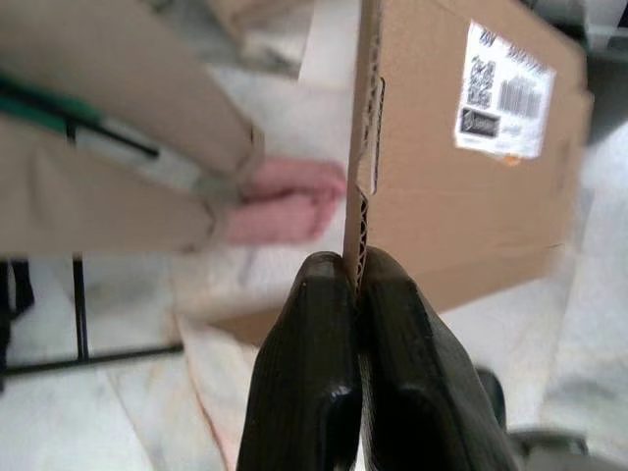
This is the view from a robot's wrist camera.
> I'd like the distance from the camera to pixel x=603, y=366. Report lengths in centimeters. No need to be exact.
58
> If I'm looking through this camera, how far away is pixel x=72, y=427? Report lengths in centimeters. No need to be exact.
82
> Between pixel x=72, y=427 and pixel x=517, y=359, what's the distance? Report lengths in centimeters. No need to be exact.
87
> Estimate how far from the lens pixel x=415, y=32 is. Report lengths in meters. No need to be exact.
0.12
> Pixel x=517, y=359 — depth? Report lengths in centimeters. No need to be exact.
62
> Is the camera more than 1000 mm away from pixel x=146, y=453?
No
